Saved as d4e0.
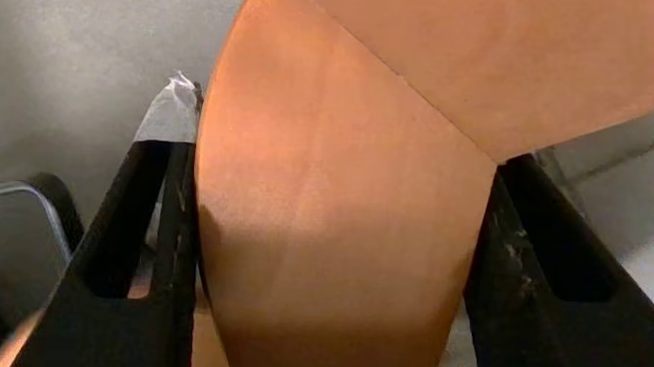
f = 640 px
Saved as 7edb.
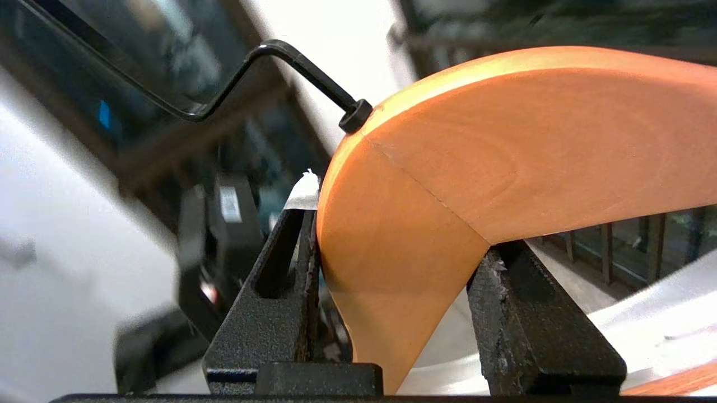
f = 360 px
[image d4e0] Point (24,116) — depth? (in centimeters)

52.8 cm

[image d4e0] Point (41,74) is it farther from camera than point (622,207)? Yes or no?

yes

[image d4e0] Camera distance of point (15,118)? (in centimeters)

53.0 cm

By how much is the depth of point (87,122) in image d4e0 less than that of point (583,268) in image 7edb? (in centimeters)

64.8 cm

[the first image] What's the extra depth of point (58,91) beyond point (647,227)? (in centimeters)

8.7 cm

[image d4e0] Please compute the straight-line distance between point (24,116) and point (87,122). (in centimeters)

6.2 cm

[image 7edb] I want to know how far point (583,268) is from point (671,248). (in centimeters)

34.2 cm

